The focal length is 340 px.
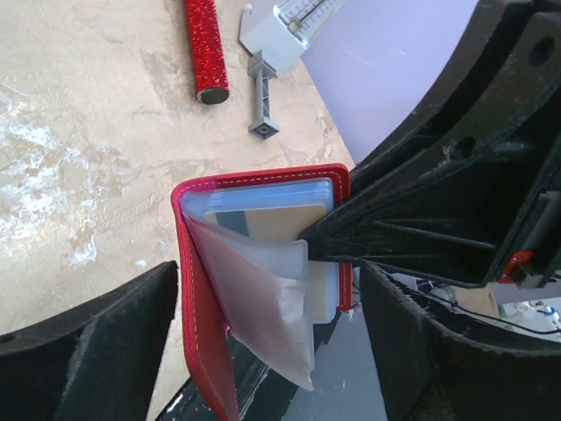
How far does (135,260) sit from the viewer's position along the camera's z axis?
298 mm

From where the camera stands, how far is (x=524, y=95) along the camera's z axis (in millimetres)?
97

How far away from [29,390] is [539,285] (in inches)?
6.43

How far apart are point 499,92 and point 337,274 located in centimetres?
10.8

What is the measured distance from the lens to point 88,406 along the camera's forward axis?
8.0cm

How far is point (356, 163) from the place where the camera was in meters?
0.759

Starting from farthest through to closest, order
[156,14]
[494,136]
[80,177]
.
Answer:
[156,14] > [80,177] > [494,136]

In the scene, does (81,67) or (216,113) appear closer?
(81,67)

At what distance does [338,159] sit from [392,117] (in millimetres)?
138

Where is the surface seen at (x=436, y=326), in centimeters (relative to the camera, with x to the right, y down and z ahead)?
(3.5, 2.7, 8.0)

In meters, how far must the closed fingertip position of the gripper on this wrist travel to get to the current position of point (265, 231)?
0.017

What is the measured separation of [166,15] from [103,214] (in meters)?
0.278

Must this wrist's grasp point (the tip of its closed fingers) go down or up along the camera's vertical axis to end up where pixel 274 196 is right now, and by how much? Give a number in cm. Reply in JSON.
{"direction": "up", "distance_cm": 3.1}

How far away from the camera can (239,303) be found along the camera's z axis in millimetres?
142

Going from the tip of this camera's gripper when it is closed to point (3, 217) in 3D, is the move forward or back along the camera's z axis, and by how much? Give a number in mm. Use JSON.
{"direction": "forward", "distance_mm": 86}

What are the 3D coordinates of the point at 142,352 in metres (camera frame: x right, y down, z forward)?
(-0.046, 0.045, 0.110)

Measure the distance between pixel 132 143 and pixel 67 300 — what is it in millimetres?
155

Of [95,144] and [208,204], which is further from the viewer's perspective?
[95,144]

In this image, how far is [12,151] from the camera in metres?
0.250

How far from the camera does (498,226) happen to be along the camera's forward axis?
12.8 cm

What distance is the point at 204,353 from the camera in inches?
4.19

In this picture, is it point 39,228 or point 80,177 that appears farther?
point 80,177

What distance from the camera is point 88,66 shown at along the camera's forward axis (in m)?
0.317

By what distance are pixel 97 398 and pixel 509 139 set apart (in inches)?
5.46

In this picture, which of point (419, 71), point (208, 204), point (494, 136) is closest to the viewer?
point (494, 136)

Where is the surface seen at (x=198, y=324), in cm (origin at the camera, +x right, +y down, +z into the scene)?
(-2.8, 3.5, 10.8)

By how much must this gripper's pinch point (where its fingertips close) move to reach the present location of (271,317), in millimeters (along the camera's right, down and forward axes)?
(2, 19, -7)
